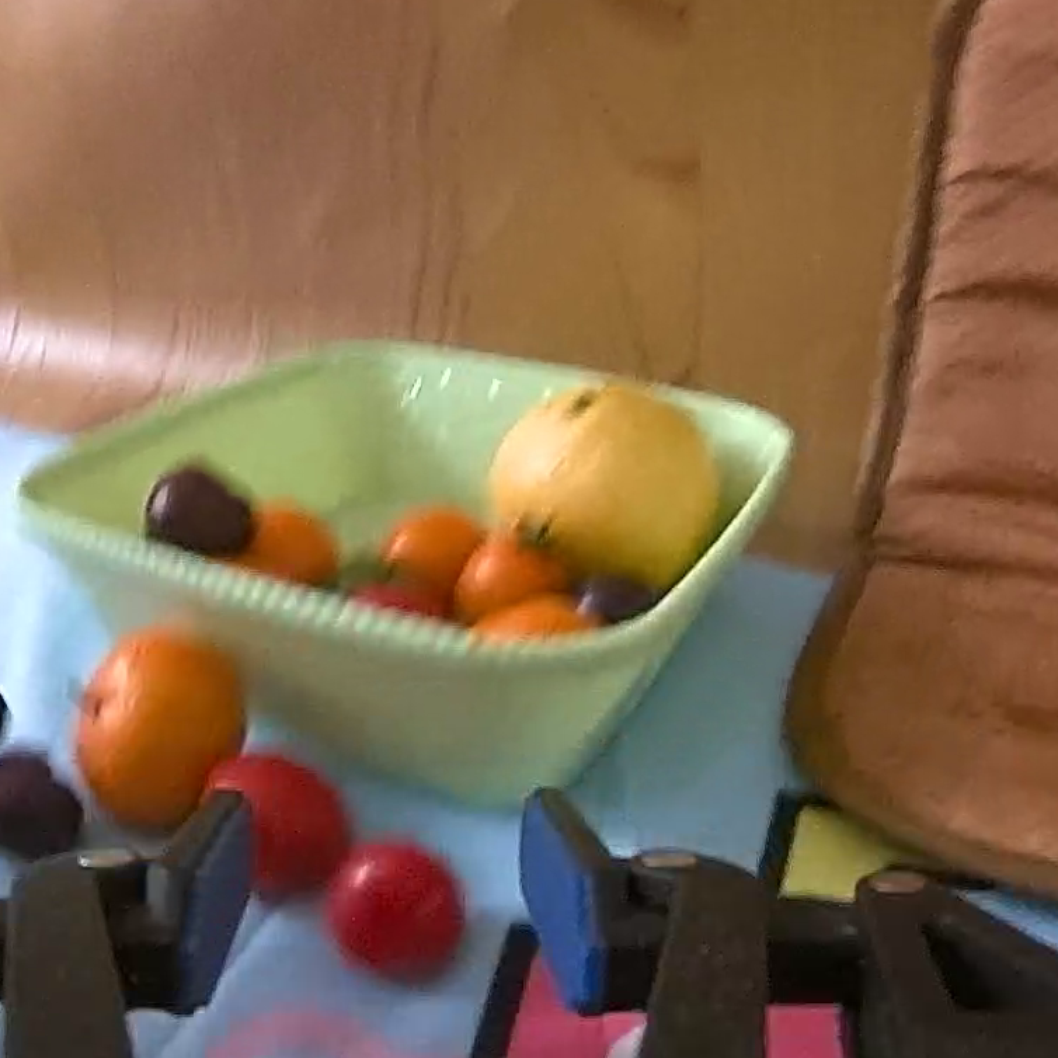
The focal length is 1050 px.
The green basket near (355,435) is the target. Does the red tomato near (394,904) need to go farther from the camera or closer to it to reach it? Answer with one word. farther
in the photo, does the green basket near (355,435) have to go down or up to get to the red tomato near (394,904)? down
Does moving the red tomato near (394,904) to where the orange tomato near (504,568) is mean moving it farther from the camera or closer to the camera? farther
